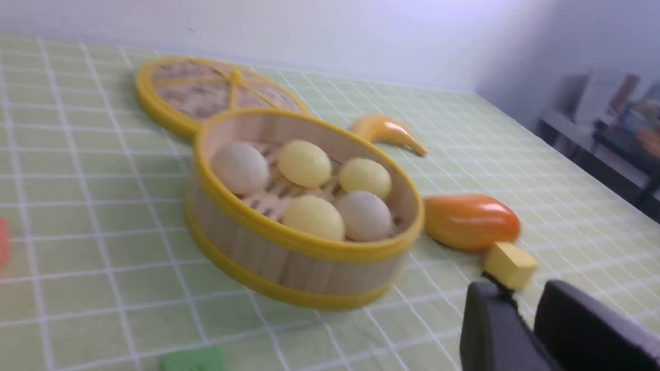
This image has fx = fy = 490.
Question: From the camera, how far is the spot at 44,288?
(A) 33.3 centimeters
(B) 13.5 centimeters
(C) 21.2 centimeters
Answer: (A)

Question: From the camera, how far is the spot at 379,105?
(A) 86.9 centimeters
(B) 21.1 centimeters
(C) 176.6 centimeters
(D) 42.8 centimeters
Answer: (A)

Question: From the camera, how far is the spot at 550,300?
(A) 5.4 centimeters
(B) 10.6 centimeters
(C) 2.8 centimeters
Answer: (B)

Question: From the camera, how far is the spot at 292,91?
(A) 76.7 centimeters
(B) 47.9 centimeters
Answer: (A)

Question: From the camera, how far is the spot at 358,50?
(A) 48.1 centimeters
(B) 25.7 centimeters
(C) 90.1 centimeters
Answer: (C)

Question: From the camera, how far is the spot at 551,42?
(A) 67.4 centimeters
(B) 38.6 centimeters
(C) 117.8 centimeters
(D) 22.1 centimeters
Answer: (C)

